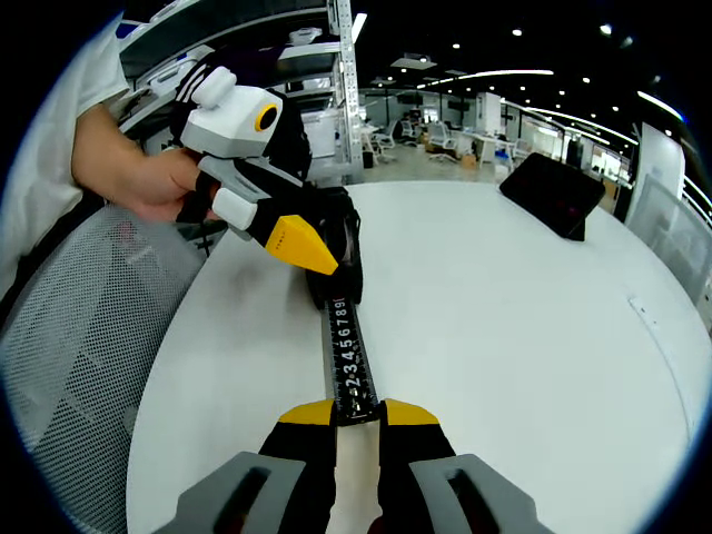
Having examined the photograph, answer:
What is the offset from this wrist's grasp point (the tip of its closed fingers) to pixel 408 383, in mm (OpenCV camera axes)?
(29, 7, 23)

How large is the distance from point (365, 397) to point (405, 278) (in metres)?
0.146

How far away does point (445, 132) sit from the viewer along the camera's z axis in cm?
384.8

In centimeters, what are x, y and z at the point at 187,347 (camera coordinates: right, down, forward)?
(-16.5, 6.3, 17.4)

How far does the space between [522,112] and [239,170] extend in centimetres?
636.0

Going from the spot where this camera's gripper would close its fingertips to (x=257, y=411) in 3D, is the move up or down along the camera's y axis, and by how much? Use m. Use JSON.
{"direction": "down", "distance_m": 0.027}

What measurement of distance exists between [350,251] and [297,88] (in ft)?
7.541

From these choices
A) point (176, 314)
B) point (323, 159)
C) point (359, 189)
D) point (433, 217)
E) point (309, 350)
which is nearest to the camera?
point (309, 350)

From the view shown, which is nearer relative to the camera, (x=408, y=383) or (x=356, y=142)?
(x=408, y=383)

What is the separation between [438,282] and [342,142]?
1.137m

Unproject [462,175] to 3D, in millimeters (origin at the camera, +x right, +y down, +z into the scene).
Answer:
(1508, -1578, 2994)

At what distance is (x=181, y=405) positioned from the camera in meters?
0.127

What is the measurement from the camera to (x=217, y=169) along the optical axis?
0.417 ft

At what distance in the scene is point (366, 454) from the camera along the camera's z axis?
10.7 cm

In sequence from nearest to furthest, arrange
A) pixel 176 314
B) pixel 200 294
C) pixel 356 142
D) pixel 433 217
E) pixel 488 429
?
1. pixel 488 429
2. pixel 176 314
3. pixel 200 294
4. pixel 433 217
5. pixel 356 142

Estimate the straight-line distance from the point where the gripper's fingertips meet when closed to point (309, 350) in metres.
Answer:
0.066

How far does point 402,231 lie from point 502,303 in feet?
0.553

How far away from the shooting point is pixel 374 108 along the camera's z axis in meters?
4.561

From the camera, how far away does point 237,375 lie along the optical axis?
155 mm

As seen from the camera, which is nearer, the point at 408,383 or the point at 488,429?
the point at 488,429

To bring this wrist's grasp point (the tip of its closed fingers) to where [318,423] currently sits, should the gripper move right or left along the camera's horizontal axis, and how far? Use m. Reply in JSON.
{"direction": "left", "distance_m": 0.020}

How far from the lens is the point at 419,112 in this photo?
451.0 centimetres

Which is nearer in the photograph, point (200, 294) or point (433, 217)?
point (200, 294)

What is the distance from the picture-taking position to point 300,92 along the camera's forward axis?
1557mm

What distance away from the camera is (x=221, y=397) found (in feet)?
0.455

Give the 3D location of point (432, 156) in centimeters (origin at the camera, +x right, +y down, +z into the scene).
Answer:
(136.6, -238.4, 386.6)

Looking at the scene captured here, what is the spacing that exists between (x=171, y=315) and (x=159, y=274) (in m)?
0.056
